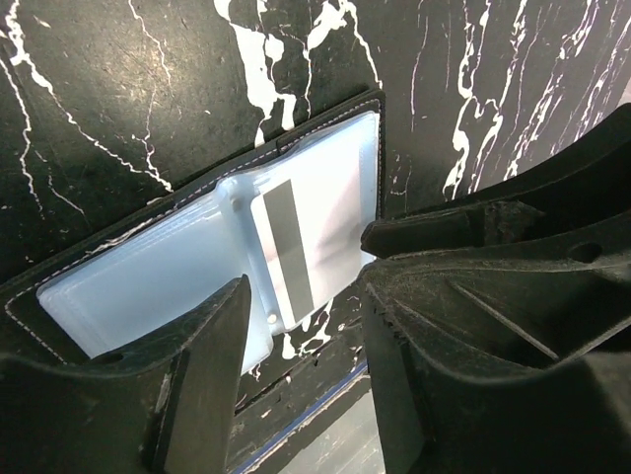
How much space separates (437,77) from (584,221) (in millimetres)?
97

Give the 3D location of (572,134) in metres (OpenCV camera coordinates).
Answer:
(0.285, -0.113, 0.413)

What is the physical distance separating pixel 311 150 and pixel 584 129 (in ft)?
1.43

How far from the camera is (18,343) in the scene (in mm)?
117

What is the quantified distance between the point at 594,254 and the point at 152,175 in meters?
0.14

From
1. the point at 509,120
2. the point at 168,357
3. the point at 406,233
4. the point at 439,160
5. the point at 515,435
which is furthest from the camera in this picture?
the point at 509,120

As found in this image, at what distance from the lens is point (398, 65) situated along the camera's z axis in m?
0.17

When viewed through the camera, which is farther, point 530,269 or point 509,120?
point 509,120

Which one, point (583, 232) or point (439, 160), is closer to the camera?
point (583, 232)

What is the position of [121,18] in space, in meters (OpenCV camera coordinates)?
(-0.046, -0.055, 0.095)

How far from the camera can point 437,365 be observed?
69mm

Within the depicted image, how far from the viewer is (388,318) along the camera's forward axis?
10.2 centimetres

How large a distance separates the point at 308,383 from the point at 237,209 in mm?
181

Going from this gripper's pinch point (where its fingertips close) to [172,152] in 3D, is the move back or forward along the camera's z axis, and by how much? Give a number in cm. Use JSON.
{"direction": "back", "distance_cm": 2.8}

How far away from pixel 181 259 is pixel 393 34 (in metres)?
0.12

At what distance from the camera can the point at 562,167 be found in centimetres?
15.7

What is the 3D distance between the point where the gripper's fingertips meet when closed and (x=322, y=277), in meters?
0.04

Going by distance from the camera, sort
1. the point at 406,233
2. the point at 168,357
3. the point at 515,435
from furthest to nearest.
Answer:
the point at 406,233
the point at 168,357
the point at 515,435

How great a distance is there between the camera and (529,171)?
0.17m

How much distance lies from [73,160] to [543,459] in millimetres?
117

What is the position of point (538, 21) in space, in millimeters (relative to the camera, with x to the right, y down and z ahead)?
(144, -136, 238)

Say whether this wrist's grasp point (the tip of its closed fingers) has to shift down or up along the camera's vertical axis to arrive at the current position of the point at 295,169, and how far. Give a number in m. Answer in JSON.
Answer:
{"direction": "up", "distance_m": 0.045}

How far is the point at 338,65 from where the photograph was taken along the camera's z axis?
0.15 m

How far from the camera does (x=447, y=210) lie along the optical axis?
171 millimetres

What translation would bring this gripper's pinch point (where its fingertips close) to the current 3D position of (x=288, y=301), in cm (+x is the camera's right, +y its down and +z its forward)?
(-0.8, 1.0, 3.4)

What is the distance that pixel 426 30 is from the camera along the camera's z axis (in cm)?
17.3
